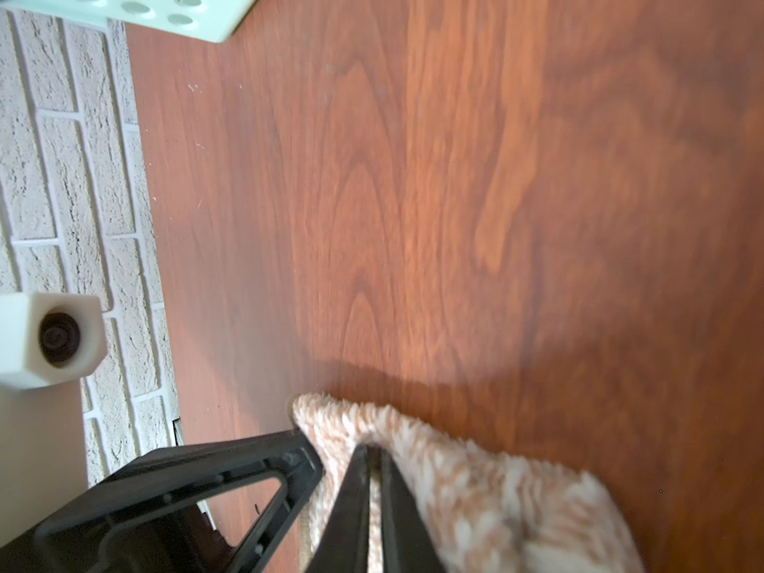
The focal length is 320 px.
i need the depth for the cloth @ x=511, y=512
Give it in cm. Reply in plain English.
The depth is 6.4 centimetres.
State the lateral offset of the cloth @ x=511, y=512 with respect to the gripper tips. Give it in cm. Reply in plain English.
Probably 2.5 centimetres right.
